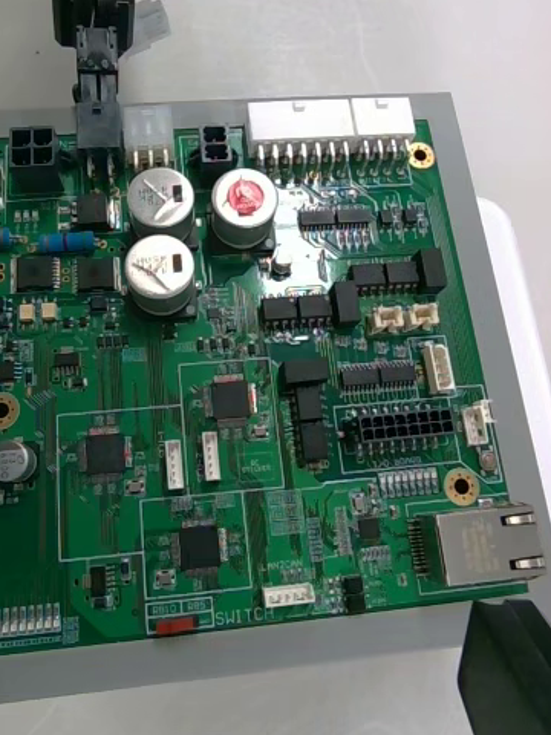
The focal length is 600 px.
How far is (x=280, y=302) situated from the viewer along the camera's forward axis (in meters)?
0.163

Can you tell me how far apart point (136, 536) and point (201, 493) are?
0.062ft

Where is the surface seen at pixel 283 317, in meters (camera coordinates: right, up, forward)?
(0.002, 0.013, 0.162)

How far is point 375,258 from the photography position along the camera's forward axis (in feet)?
0.573

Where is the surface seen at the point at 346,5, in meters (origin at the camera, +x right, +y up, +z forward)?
(0.048, 0.242, 0.388)

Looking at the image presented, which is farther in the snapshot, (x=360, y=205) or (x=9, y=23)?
(x=9, y=23)

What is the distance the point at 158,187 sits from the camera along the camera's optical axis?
15.4 cm

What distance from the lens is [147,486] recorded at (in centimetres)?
15.2

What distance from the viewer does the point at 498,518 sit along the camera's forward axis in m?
0.149

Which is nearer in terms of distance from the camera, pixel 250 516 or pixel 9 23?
pixel 250 516

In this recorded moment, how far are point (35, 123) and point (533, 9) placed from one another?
38.7 cm

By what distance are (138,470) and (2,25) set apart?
340 mm

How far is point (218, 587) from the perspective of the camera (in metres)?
0.150

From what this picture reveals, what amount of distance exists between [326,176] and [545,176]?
0.261 meters

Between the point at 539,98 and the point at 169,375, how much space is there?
1.173 ft

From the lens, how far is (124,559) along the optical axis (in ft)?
0.486

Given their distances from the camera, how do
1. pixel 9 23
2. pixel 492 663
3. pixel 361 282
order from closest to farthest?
pixel 492 663 → pixel 361 282 → pixel 9 23

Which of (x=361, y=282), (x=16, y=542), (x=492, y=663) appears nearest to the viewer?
(x=492, y=663)

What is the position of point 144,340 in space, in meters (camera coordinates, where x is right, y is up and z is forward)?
(-0.035, 0.007, 0.159)

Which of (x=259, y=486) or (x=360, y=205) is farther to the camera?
(x=360, y=205)

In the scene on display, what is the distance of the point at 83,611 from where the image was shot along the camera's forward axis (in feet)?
0.475

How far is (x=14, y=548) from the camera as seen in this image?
0.475 ft

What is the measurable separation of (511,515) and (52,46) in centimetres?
36.6
